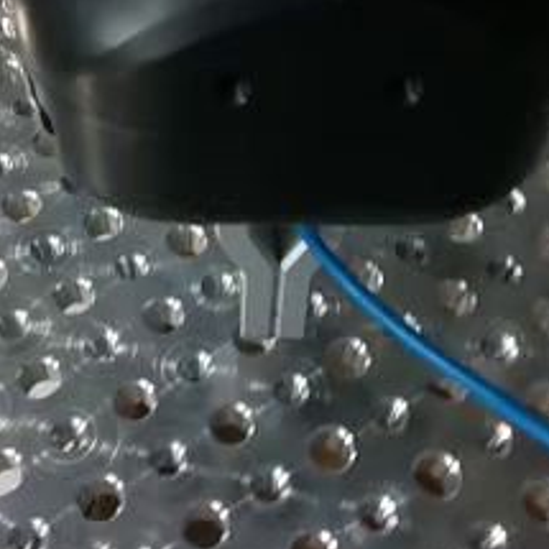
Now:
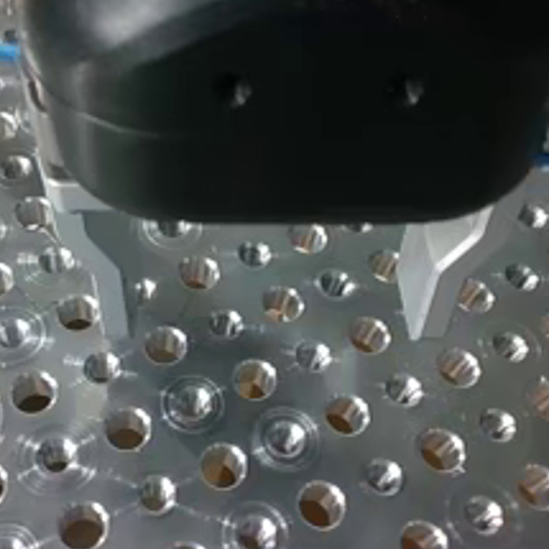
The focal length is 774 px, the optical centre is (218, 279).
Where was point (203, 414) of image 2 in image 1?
[512, 358]
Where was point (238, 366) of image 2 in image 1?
[530, 309]
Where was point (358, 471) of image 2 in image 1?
out of view
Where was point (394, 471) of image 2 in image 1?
out of view
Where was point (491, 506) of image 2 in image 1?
out of view
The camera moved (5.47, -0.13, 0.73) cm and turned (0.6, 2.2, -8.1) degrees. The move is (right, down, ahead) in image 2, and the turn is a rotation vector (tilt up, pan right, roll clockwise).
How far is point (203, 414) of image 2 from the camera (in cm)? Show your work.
In image 1: (512, 358)
Lens distortion: small
With the camera's turn undone = (512, 358) rotated by (-0.6, -2.2, 8.1) degrees = (465, 403)
Disparity in x = 465 - 203 = 262 px
Pixels from centre = 465 - 218 = 247 px
Depth = (focal length * move right - pixels from centre * move ahead) / disparity = (774 * 5.47 - 247 * 0.73) / 262 = (4233.78 - 180.31) / 262 = 4053.47 / 262 = 15.5 cm
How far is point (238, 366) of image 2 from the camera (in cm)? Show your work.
In image 1: (530, 309)
Lens distortion: small
With the camera's turn undone = (530, 309) rotated by (-0.6, -2.2, 8.1) degrees = (489, 358)
Disparity in x = 489 - 238 = 251 px
Pixels from centre = 489 - 218 = 271 px
Depth = (focal length * move right - pixels from centre * move ahead) / disparity = (774 * 5.47 - 271 * 0.73) / 251 = (4233.78 - 197.83) / 251 = 4035.95 / 251 = 16.1 cm
